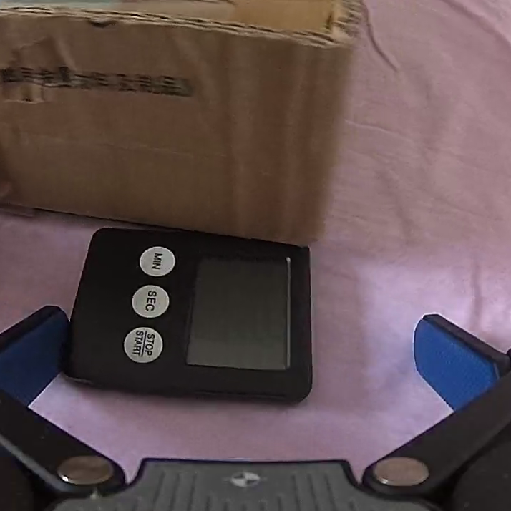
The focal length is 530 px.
the black digital timer @ (177, 313) to the cardboard box @ (161, 117) dist - 2.2in.
the black digital timer width, estimated - 2.6in.
lens-to-cardboard box distance - 5.1in.
